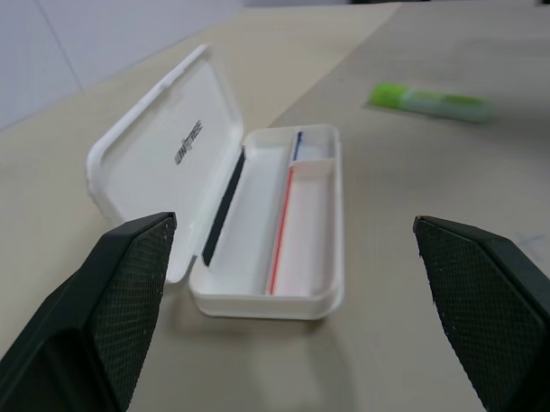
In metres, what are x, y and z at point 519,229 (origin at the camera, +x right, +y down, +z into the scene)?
(0.146, 0.014, 0.211)

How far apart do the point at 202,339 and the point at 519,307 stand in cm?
16.0

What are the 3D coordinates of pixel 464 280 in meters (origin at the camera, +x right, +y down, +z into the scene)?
(0.042, 0.017, 0.079)

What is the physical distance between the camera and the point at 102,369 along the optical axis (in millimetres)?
61

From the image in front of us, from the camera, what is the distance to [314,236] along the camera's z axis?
237 millimetres

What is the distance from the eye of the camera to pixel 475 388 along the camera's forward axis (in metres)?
0.07

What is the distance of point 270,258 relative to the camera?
8.99 inches

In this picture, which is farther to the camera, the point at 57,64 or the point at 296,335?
the point at 57,64

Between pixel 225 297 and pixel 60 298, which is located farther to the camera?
pixel 225 297

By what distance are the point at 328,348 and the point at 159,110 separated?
0.16 metres

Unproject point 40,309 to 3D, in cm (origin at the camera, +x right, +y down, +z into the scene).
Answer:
(-4.0, 1.8, 6.0)

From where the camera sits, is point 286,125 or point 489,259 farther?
point 286,125

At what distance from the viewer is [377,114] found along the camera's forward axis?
1.197 ft

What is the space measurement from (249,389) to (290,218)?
4.76 inches

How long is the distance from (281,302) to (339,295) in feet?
0.10

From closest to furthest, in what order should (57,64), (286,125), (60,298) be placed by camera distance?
(60,298) < (286,125) < (57,64)

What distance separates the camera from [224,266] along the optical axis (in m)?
0.23

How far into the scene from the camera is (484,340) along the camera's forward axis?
0.07 metres

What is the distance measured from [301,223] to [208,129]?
0.10 meters

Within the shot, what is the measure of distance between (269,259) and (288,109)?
23.2 centimetres

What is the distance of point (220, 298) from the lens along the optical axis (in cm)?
19.2

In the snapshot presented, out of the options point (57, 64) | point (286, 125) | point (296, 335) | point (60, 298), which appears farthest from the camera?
point (57, 64)

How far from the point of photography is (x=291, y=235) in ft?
0.79
